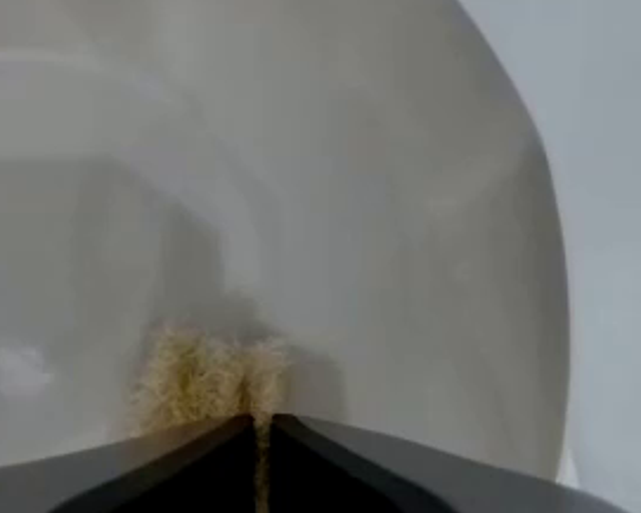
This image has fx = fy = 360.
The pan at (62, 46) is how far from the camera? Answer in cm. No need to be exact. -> roughly 11 cm
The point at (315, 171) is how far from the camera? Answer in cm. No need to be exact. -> roughly 13 cm
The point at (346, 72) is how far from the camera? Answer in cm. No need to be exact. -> roughly 12 cm
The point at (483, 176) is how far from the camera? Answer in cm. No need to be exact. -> roughly 11 cm
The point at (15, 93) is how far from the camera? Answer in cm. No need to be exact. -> roughly 11 cm
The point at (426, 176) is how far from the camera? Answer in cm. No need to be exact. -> roughly 12 cm
